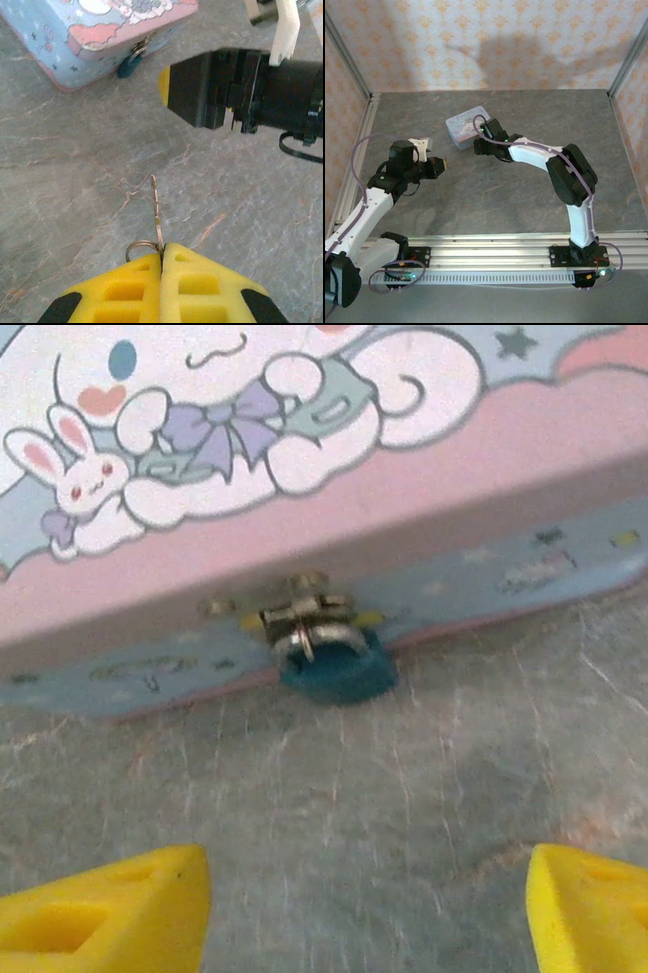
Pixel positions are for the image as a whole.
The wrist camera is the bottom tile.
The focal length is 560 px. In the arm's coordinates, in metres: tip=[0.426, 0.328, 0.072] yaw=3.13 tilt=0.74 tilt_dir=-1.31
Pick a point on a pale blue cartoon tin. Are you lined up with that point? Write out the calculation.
Pale blue cartoon tin: pixel (505, 453)
Where the gripper would land if lowered straight down: (415, 847)
Offset right in the picture ≈ 0.026 m
Offset up in the picture ≈ 0.058 m
Picture right, in the arm's axes = (cos(yaw), sin(yaw)) = (cos(3.13), sin(3.13)) = (-1.000, 0.012)
Picture up, in the arm's axes = (-sin(yaw), cos(yaw)) = (-0.012, -1.000)
Move = offset right × picture right + offset up × picture up = 0.026 × (-1.000, 0.012) + 0.058 × (-0.012, -1.000) = (-0.027, -0.058) m
Goal = tip + move = (0.426, 0.328) + (-0.027, -0.058) = (0.399, 0.270) m
Distance to move = √((-0.027)² + (-0.058)²) = 0.064 m
Lined up (within 0.02 m)? 0.064 ≥ 0.02, so no
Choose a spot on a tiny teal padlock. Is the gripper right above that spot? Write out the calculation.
Tiny teal padlock: pixel (339, 671)
Where the gripper would land if lowered straight down: (415, 847)
Offset right in the picture ≈ -0.012 m
Offset up in the picture ≈ 0.040 m
Picture right, in the arm's axes = (cos(yaw), sin(yaw)) = (cos(3.13), sin(3.13)) = (-1.000, 0.012)
Picture up, in the arm's axes = (-sin(yaw), cos(yaw)) = (-0.012, -1.000)
Move = offset right × picture right + offset up × picture up = -0.012 × (-1.000, 0.012) + 0.040 × (-0.012, -1.000) = (0.012, -0.040) m
Goal = tip + move = (0.426, 0.328) + (0.012, -0.040) = (0.438, 0.288) m
Distance to move = √(0.012² + (-0.040)²) = 0.042 m
Lined up (within 0.02 m)? 0.042 ≥ 0.02, so no
